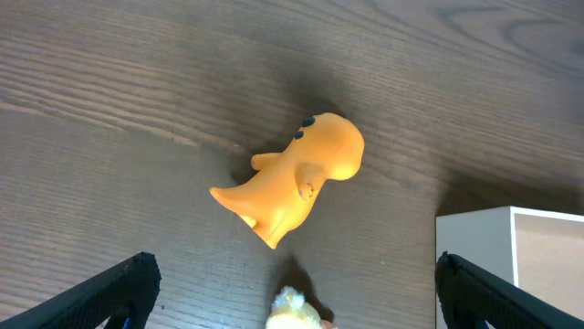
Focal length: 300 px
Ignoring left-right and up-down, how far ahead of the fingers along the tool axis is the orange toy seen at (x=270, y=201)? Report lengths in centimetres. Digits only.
13.5
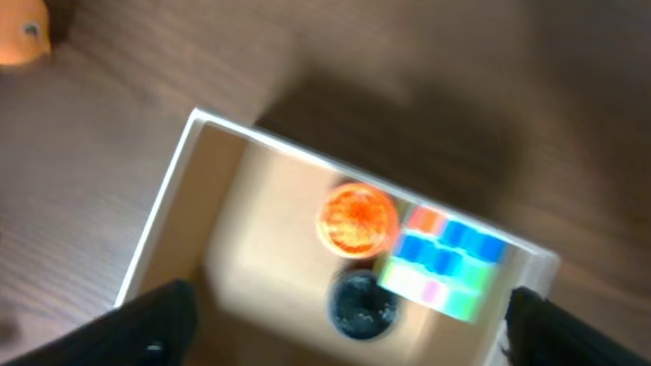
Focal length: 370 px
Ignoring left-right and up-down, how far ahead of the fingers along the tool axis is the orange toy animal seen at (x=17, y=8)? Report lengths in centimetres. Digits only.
17.3
